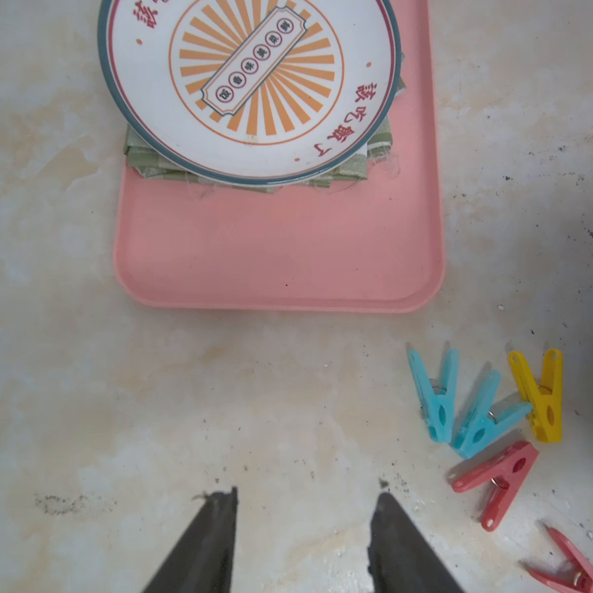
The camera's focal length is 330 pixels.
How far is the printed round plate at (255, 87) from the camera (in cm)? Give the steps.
Real span ~ 18.1 cm
Edge pixels: (111, 92), (394, 92)
Span in the image = 394 - 111 = 283 px
Depth = focal length * real span / span in the image = 330 * 18.1 / 283 = 21.1 cm
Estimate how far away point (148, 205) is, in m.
0.232
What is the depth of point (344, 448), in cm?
20.8
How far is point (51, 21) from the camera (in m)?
0.259
